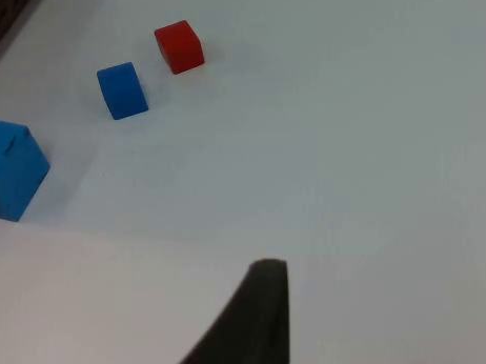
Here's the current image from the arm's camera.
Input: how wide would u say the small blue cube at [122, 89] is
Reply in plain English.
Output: The small blue cube at [122, 89] is roughly 1.2 inches across.
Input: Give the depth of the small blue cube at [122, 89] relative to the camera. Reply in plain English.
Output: From the lens, the small blue cube at [122, 89] is about 19.5 inches away.
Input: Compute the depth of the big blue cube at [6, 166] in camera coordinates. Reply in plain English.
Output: The distance between the lens and the big blue cube at [6, 166] is 17.0 inches.
